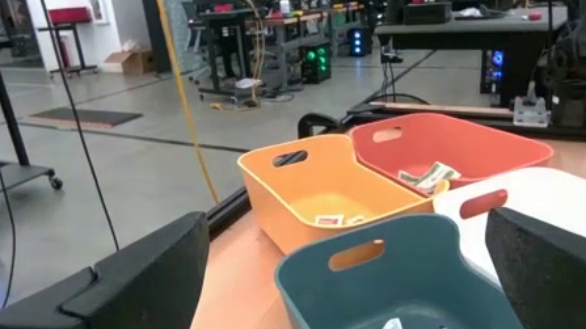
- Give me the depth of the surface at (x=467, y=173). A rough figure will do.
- 54 cm.
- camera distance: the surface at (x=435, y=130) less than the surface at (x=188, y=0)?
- Yes.
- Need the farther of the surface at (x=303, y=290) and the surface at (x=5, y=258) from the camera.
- The surface at (x=5, y=258).
